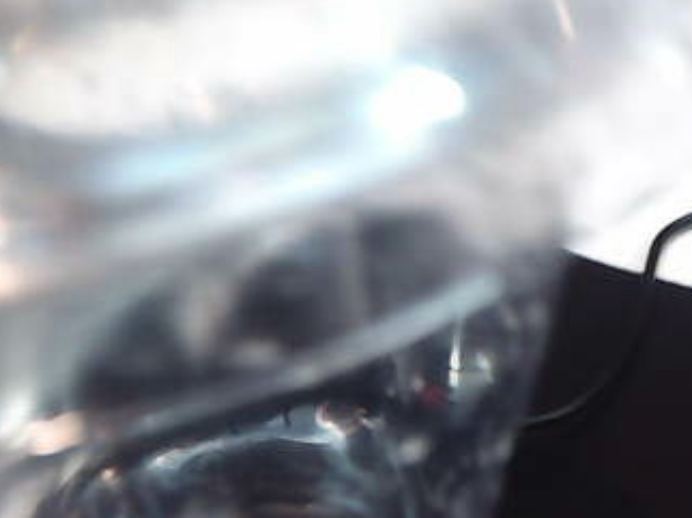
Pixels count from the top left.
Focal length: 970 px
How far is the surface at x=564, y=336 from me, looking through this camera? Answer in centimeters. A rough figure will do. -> Somewhere near 23 cm.
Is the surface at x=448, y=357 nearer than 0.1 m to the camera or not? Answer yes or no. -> no
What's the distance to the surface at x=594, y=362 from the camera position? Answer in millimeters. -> 218 mm, roughly.
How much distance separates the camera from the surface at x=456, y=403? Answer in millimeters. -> Its depth is about 210 mm.
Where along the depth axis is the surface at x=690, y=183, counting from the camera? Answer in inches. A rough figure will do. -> Maybe 11 in.
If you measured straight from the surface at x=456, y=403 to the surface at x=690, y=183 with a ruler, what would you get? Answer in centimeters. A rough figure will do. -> Around 10 cm, point to point.
